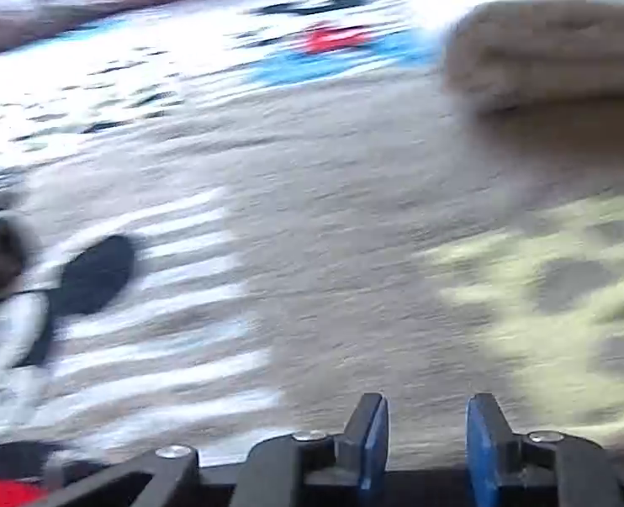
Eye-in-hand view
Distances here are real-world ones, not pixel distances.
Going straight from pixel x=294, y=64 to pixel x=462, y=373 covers 38.1 centimeters.
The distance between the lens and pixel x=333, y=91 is 44.5 centimeters.
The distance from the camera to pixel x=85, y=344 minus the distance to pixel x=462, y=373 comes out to 4.8 centimeters.
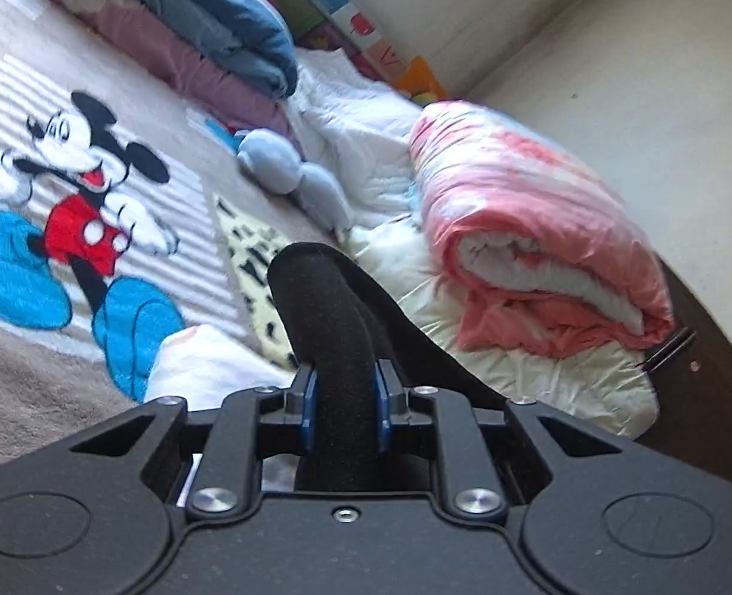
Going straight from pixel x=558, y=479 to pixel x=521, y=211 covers 63.1 centimeters.
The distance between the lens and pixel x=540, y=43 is 142.9 centimeters.
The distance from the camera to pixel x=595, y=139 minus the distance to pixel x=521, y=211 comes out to 59.0 centimeters.
